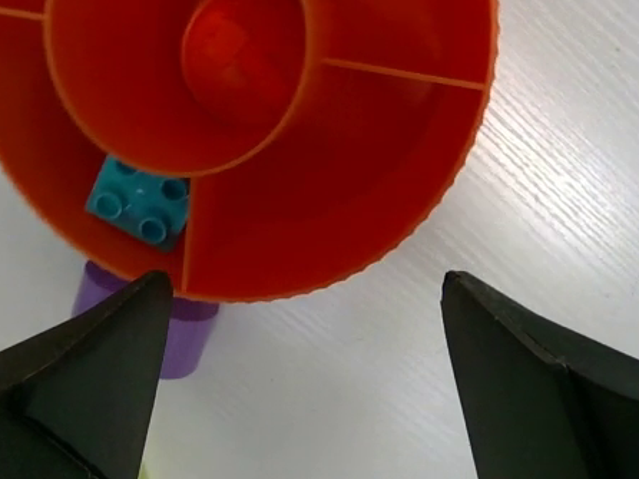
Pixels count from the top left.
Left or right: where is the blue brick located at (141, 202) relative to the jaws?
left
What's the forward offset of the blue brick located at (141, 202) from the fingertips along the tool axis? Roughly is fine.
about 4 cm
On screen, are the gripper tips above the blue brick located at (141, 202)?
no
